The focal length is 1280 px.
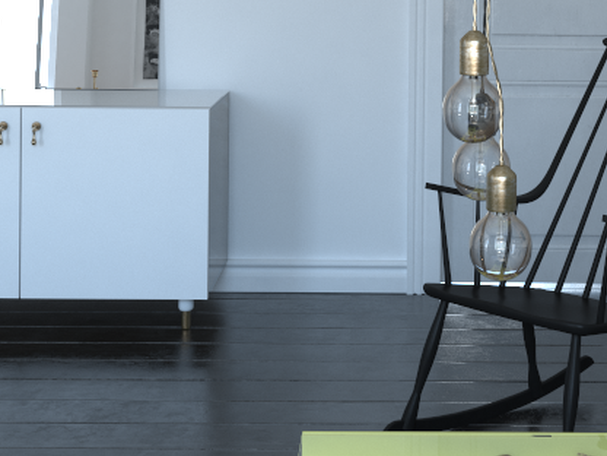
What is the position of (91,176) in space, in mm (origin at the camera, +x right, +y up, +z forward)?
(-678, 171, 4228)

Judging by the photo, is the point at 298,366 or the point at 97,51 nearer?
the point at 298,366

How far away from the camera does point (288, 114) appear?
4712 mm

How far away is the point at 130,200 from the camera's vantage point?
13.9 ft

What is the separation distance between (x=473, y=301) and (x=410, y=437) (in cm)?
656

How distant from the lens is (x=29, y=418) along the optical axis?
11.9 feet

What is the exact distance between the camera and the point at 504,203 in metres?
1.49

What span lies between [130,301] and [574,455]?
6.24 meters

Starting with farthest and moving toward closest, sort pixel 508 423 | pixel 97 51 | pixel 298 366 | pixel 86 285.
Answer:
pixel 97 51
pixel 86 285
pixel 298 366
pixel 508 423

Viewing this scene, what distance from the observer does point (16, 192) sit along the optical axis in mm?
4253

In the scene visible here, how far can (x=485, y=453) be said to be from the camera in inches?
391

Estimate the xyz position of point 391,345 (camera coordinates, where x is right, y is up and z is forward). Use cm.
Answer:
(28, -36, 420)

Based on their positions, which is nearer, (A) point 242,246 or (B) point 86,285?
(B) point 86,285

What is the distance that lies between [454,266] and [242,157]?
34.7 inches

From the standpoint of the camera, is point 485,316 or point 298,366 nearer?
point 298,366

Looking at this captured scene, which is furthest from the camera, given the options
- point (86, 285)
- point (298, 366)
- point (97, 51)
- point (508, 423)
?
point (97, 51)

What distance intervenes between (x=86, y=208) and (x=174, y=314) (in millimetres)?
539

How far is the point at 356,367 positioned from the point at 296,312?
0.63 meters

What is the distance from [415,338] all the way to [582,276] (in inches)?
34.8

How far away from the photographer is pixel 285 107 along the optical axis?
471 cm

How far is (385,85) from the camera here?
15.3 feet

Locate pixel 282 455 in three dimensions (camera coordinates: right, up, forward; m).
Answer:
(-0.05, -0.54, 3.35)

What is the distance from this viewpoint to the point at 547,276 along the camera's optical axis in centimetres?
483
